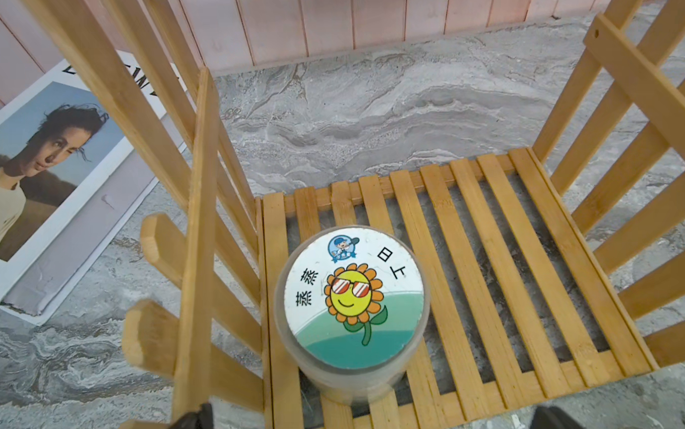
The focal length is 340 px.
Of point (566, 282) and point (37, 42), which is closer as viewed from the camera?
point (566, 282)

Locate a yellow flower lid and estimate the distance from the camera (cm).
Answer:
(352, 307), 17.3 cm

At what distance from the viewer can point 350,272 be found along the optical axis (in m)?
0.183

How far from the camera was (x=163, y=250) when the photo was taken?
0.137 meters

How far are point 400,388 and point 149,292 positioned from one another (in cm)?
22.4

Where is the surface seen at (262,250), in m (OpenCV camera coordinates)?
(-0.066, 0.029, 0.294)

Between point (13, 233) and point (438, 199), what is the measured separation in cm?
35.3

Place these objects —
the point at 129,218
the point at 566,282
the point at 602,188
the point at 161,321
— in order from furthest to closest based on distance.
the point at 129,218
the point at 566,282
the point at 602,188
the point at 161,321

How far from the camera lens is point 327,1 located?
447 millimetres

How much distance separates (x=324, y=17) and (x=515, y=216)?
1.133 feet

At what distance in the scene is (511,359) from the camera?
0.229 metres

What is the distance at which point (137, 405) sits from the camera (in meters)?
0.258

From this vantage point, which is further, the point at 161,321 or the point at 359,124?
the point at 359,124

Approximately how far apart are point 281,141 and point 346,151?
75mm

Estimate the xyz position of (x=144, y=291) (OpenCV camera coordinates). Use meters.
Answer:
(-0.169, 0.063, 0.306)

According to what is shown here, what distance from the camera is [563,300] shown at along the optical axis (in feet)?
0.810

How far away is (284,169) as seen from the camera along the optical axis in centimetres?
36.5

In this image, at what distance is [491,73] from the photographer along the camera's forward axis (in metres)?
0.424
